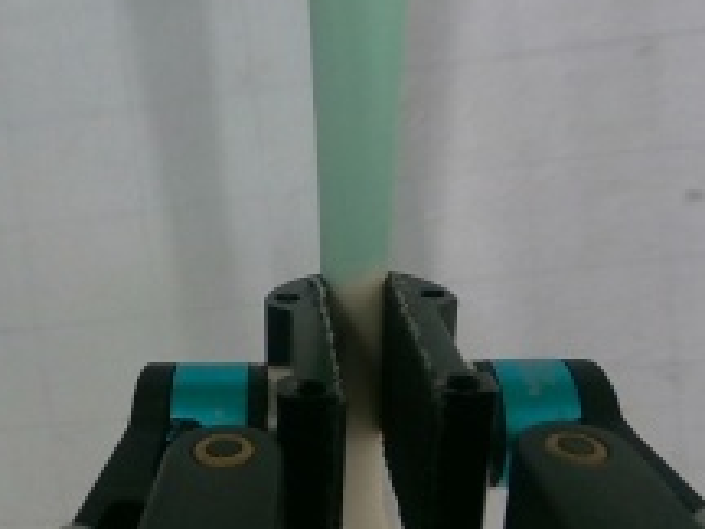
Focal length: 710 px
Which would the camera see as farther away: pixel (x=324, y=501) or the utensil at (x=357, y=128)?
utensil at (x=357, y=128)
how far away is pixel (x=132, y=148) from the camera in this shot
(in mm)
133
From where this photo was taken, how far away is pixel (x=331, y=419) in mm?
75
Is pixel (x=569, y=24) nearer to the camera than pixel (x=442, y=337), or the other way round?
pixel (x=442, y=337)
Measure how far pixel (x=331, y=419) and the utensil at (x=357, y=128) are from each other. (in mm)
41
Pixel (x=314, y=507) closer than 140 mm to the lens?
Yes
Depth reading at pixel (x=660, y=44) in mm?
134
